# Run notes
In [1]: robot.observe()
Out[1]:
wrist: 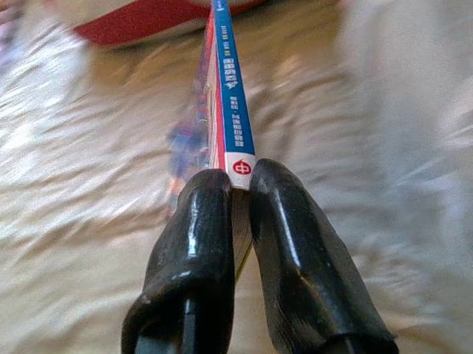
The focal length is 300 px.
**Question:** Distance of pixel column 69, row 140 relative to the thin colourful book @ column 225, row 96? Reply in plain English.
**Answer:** roughly 52.3 cm

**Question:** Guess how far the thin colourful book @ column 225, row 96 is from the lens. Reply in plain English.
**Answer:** Close to 12.0 cm.

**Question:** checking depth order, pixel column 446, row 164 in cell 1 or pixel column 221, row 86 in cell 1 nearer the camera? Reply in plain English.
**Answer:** Should be pixel column 221, row 86 in cell 1.

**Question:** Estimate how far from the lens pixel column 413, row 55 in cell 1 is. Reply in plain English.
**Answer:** Maybe 27.4 cm.

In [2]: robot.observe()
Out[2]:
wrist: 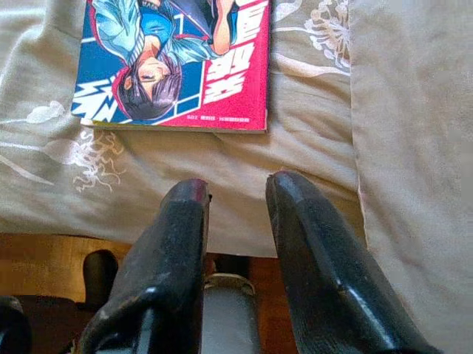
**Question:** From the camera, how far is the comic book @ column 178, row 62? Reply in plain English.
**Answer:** 23.4 cm.

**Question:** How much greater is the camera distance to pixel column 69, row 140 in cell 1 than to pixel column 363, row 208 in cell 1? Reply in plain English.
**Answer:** By about 25.3 cm.

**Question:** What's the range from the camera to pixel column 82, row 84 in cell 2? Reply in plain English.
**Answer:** It's about 24.1 cm away.

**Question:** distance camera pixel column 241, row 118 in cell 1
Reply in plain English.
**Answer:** Maybe 11.2 cm.

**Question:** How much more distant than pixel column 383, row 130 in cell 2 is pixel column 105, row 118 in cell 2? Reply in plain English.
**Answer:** 5.4 cm more distance.

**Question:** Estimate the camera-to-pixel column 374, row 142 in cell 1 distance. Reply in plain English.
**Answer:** Around 31.0 cm.

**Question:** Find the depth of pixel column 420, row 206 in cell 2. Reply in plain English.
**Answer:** Looks like 15.9 cm.

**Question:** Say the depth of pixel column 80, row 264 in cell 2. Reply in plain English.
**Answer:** Its depth is about 73.2 cm.

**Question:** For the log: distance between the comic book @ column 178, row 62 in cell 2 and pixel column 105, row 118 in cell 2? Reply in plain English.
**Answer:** Straight line: 7.3 cm.

